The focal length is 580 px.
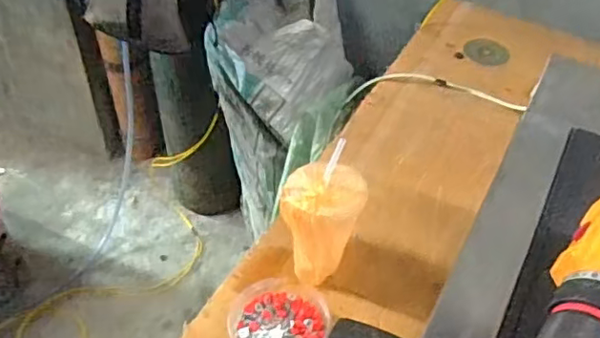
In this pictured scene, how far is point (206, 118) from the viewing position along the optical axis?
1.595m

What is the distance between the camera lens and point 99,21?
1.132 m

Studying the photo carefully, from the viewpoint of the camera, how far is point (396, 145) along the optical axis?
0.916 m

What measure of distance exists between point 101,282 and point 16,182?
0.461m

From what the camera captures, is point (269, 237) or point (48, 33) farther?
point (48, 33)

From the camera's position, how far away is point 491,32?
45.46 inches

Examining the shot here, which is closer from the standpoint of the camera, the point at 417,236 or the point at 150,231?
the point at 417,236

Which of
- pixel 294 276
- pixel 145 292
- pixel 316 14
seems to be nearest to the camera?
pixel 294 276

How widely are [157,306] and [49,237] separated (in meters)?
0.418

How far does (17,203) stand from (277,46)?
41.52 inches

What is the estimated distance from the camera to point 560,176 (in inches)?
17.33

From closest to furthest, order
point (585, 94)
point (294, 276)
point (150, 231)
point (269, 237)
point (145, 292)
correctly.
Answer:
point (585, 94)
point (294, 276)
point (269, 237)
point (145, 292)
point (150, 231)

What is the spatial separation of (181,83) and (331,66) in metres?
0.467

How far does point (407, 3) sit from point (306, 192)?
0.792 m

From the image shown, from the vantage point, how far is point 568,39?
112.6 centimetres

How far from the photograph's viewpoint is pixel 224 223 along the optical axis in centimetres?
182.2

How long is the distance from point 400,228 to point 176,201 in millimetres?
1273

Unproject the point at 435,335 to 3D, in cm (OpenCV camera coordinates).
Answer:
(8.2, 10.0, 33.5)

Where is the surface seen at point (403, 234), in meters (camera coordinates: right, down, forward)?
(0.142, 0.090, 0.774)

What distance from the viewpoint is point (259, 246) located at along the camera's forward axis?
2.529ft

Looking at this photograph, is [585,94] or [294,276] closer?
[585,94]

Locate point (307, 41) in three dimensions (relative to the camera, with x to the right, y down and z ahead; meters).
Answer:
(0.019, -0.260, 1.262)

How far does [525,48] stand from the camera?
110.9 centimetres
